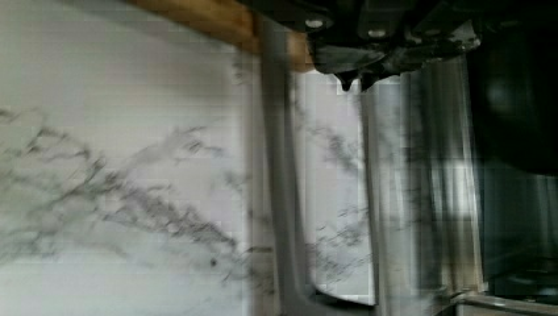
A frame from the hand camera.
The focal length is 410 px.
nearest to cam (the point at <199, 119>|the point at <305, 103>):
point at <199, 119>
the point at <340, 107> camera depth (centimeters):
32
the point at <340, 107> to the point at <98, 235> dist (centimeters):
19
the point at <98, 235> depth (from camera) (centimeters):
19
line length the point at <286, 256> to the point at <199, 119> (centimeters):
9
